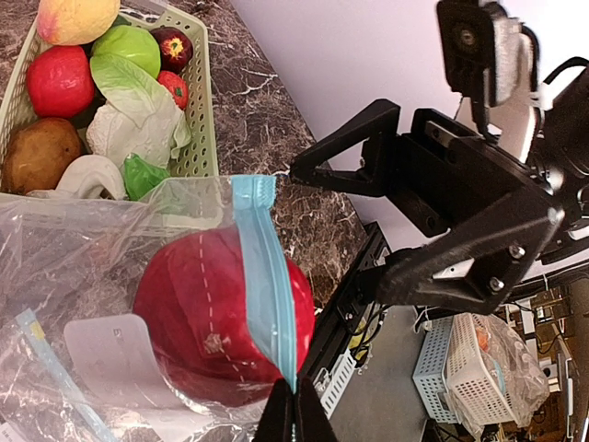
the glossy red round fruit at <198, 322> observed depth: 3.4 inches.
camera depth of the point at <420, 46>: 20.9 inches.
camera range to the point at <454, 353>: 25.4 inches.
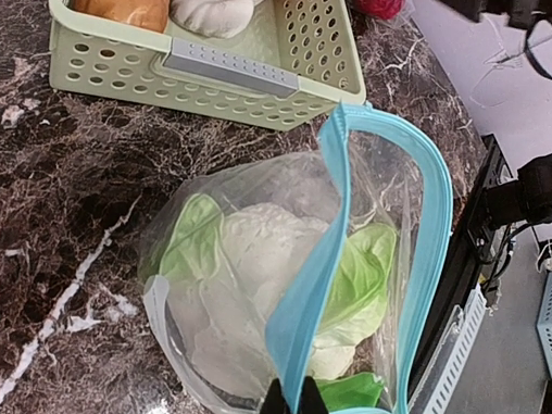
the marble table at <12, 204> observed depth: 6.9 inches.
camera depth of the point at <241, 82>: 7.8 inches.
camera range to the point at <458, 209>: 18.5 inches.
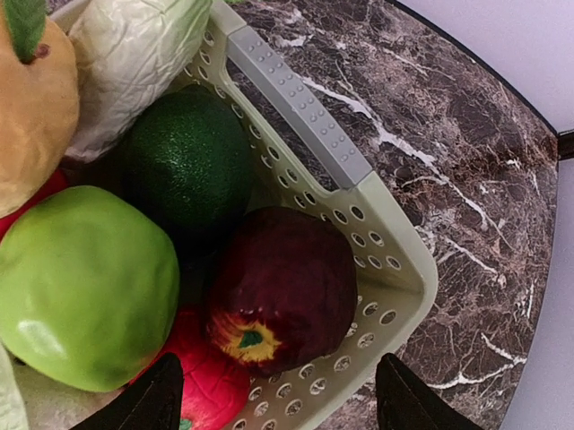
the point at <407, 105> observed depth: 8.8 inches.
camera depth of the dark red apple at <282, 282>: 4.2 inches.
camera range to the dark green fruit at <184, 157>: 4.8 inches.
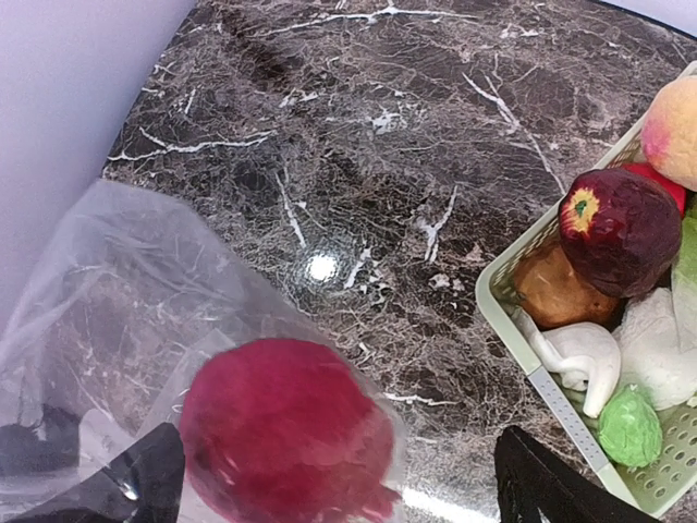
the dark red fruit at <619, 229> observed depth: 5.6 inches.
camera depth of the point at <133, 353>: 14.8 inches.
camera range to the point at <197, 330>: 13.9 inches.
